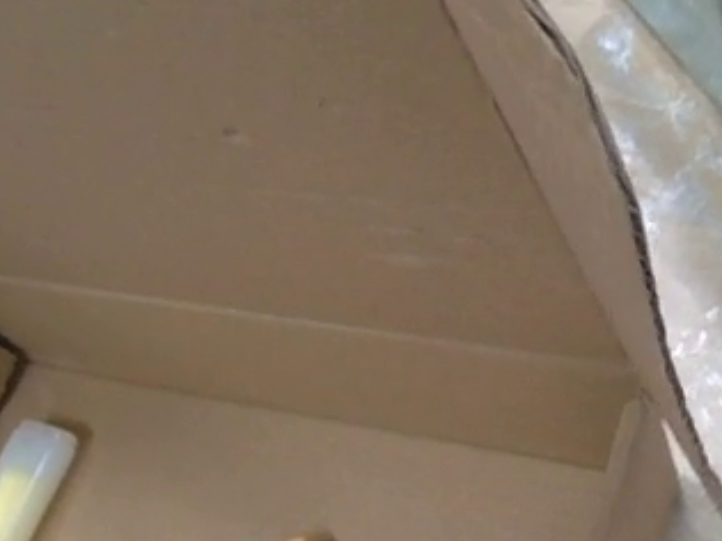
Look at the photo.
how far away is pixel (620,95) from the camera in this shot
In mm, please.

I'd estimate 355 millimetres.

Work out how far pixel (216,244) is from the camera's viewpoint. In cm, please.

Looks like 23.2 centimetres.

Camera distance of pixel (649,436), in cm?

23.5 centimetres from the camera.

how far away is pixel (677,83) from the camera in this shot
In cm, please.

Maybe 34.8 centimetres.

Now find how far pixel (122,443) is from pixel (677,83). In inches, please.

Looks like 9.1 inches.

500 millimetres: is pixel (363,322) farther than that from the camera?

No.

